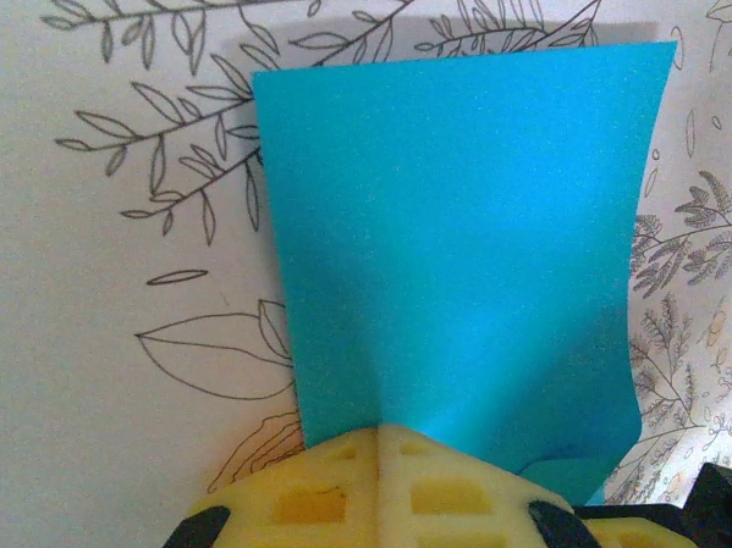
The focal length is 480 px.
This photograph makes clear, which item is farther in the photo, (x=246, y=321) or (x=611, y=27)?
(x=611, y=27)

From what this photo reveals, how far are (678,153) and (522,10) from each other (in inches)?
2.78

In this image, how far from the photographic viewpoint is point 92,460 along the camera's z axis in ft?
0.217

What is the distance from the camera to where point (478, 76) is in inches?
3.10

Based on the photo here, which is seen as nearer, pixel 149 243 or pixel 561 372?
pixel 149 243

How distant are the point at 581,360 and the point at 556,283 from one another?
1.11 inches

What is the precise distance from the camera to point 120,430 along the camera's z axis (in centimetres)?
6.7

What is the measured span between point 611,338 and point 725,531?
0.055m

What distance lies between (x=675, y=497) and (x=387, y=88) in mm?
212

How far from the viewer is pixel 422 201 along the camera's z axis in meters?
0.080

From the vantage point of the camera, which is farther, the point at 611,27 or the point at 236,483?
the point at 611,27

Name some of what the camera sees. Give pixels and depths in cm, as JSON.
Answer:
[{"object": "paper", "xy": [464, 227], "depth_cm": 8.7}]

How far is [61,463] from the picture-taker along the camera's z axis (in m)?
0.064

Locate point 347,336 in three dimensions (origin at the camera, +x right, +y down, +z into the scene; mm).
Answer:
(-3, 11, 81)

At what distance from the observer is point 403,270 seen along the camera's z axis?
83 mm

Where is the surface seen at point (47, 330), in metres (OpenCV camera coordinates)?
(-0.040, 0.007, 0.059)

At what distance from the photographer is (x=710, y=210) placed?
5.67 inches

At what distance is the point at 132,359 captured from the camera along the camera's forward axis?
0.066 meters
